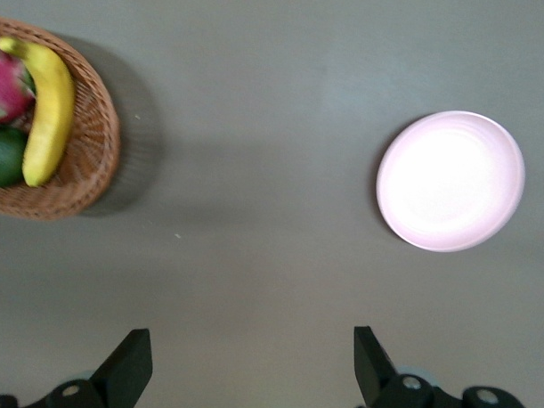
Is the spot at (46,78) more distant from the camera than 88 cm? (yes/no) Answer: No.
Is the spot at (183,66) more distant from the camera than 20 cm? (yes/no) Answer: Yes.
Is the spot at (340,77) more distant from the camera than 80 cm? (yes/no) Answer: No.
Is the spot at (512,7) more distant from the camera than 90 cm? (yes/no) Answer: No.
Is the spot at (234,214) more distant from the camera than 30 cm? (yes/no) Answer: Yes.
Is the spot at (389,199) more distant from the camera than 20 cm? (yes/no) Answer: Yes.
